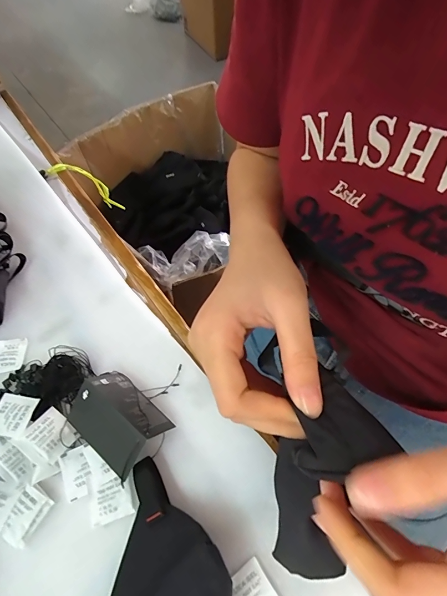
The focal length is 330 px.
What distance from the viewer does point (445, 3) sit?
0.161 metres

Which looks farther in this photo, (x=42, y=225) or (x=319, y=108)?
(x=42, y=225)

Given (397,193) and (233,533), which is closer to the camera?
(397,193)

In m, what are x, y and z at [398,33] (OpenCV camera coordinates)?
(0.092, -0.139, 0.176)

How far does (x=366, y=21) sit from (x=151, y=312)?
1.084ft

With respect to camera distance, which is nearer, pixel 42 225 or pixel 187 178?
pixel 42 225

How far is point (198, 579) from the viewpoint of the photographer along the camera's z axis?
241 mm

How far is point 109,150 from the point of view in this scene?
3.059ft

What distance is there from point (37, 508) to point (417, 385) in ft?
1.131

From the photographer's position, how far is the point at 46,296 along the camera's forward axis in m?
0.428

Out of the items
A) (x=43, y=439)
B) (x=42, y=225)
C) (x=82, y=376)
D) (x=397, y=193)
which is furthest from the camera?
(x=42, y=225)

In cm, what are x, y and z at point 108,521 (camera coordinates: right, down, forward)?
(-10.2, 20.0, 29.9)

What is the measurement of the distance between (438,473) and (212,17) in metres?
2.918

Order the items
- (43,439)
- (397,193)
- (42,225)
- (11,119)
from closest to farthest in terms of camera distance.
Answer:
1. (397,193)
2. (43,439)
3. (42,225)
4. (11,119)

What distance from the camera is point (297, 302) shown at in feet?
0.605

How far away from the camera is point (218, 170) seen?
1.029m

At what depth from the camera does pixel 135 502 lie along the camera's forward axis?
299 millimetres

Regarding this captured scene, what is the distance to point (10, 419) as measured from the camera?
1.069ft

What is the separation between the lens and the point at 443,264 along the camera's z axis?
0.199 meters

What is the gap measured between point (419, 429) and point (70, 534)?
323 millimetres

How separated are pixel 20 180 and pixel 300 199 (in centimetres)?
45.6

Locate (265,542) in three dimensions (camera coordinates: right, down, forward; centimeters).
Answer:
(3.6, 21.0, 28.7)

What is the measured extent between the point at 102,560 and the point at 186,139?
1.071 m
